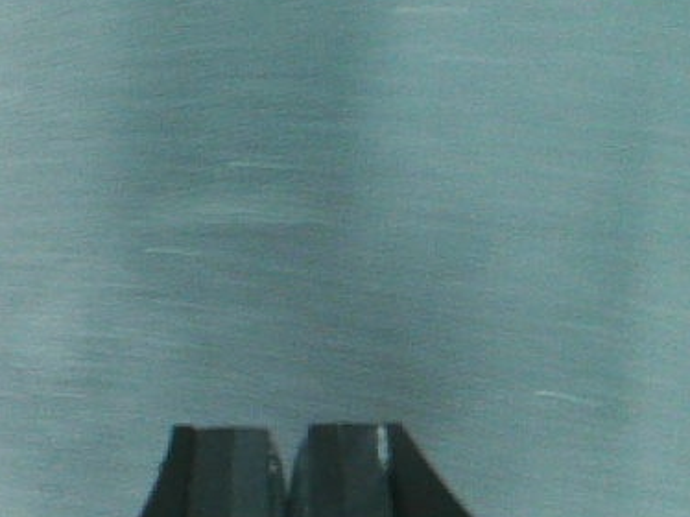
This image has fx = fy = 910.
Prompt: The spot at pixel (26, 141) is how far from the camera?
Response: 22.3 cm.

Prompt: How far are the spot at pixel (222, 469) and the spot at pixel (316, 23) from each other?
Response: 14.8 cm.

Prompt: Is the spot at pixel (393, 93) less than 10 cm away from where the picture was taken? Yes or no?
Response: No.

